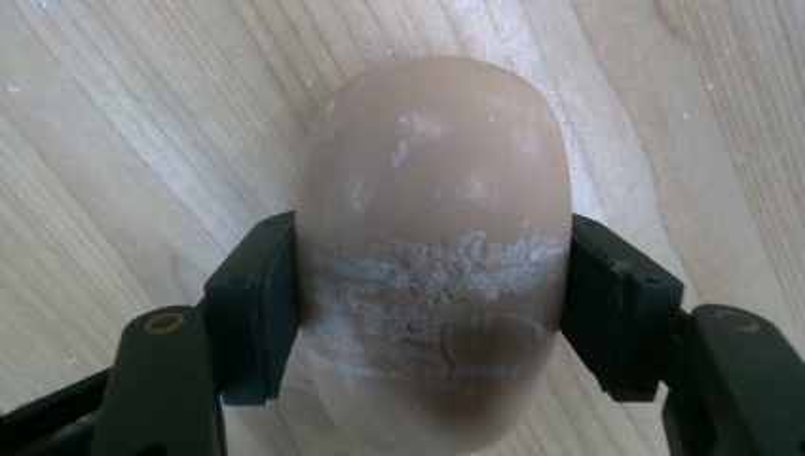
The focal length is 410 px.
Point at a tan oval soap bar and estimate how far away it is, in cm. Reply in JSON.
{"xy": [433, 204], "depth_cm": 6.9}
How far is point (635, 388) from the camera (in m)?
0.07
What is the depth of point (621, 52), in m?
0.09
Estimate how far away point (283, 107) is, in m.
0.10
